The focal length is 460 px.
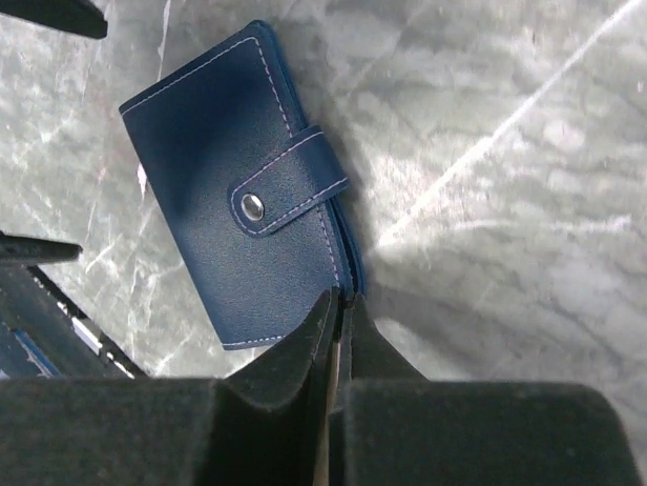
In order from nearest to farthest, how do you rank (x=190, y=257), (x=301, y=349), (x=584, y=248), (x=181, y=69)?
1. (x=301, y=349)
2. (x=584, y=248)
3. (x=181, y=69)
4. (x=190, y=257)

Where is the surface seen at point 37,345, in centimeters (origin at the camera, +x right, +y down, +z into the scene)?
(-20.1, 7.2, 33.6)

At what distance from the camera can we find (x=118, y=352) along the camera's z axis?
277 mm

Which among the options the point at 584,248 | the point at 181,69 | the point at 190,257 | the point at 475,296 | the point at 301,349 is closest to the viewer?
the point at 301,349

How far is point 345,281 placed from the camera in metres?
0.15

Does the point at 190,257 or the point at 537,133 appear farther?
the point at 190,257

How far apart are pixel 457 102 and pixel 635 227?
0.186ft

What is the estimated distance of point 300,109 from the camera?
0.15 metres

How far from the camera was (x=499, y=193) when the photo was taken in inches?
4.89

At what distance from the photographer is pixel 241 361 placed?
211 mm

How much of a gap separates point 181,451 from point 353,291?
4.69 inches

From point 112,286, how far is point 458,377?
19.7 centimetres

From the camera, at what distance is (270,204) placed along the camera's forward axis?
152 millimetres

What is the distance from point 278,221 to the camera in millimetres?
152

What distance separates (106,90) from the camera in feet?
0.71

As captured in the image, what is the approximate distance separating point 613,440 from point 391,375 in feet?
0.17

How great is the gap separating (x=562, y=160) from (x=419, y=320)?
0.220 feet

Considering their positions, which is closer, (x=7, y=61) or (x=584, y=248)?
(x=584, y=248)

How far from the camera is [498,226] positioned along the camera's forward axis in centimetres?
12.7

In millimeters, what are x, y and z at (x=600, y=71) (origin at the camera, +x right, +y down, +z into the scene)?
(66, -41, 103)

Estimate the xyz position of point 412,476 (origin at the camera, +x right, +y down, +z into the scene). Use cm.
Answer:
(0.6, 1.5, 2.9)

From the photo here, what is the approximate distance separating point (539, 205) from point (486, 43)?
45 mm
